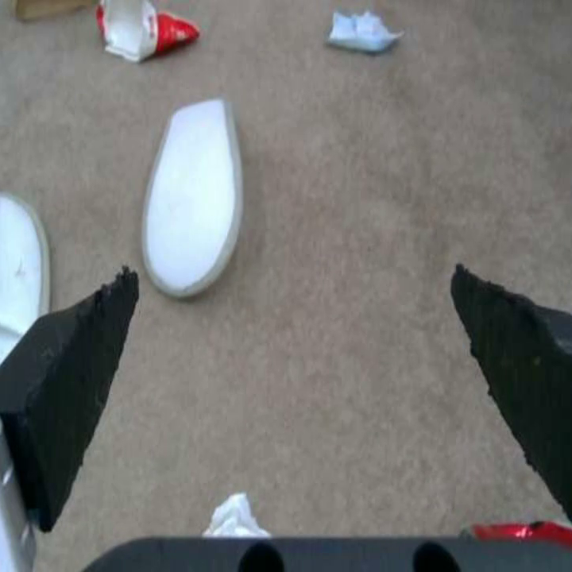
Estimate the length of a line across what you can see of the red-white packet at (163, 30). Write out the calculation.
True size ≈ 15.8 cm
Edge pixels: (100, 30), (199, 30)
Size in the image = 199 - 100 = 99 px
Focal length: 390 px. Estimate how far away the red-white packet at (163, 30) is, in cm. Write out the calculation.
Depth = focal length × true size / size in the image = 390 × 15.8 / 99 = 62.2 cm
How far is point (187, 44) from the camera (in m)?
0.650
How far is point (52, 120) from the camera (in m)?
0.519
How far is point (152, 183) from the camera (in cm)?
42.5
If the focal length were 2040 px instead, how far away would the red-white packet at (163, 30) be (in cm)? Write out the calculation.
Depth = focal length × true size / size in the image = 2040 × 15.8 / 99 = 325.6 cm
